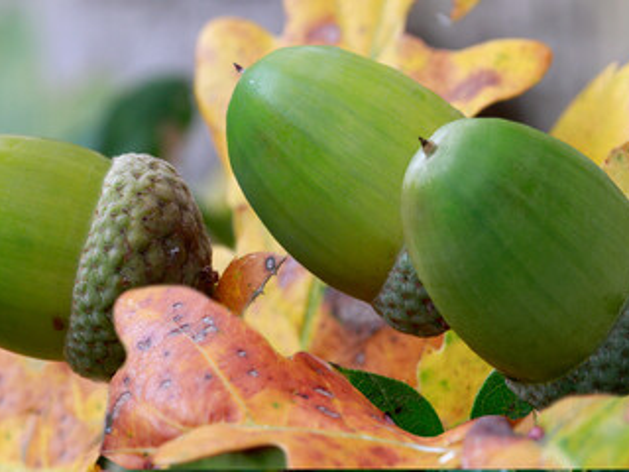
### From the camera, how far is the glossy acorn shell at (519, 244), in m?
0.151

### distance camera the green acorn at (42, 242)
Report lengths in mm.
170

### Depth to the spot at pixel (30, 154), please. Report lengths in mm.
173

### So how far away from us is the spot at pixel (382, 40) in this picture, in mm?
230

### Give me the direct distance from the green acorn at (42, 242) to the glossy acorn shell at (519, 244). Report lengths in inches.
2.0

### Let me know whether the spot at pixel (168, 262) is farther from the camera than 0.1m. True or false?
true

